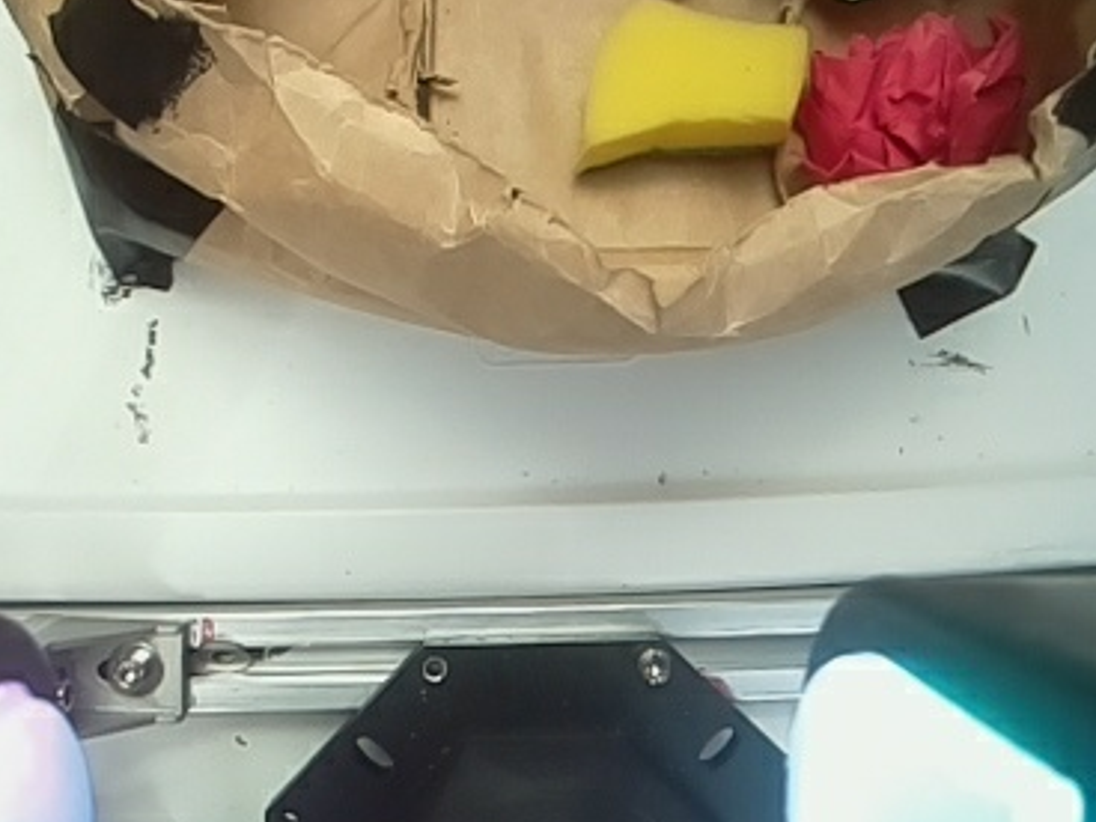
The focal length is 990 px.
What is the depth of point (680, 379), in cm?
28.0
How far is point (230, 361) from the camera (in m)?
0.285
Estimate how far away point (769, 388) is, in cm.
27.9
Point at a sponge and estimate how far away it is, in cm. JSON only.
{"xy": [686, 81], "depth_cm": 25.2}
